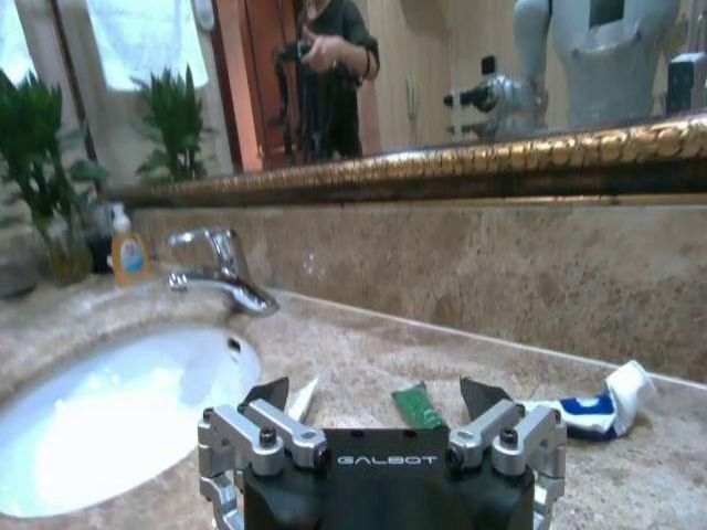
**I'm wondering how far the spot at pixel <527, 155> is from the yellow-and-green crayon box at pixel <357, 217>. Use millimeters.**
no yellow-and-green crayon box visible

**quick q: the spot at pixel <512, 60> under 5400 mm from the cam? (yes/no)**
yes

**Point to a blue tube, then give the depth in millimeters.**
<601, 403>, 296 mm

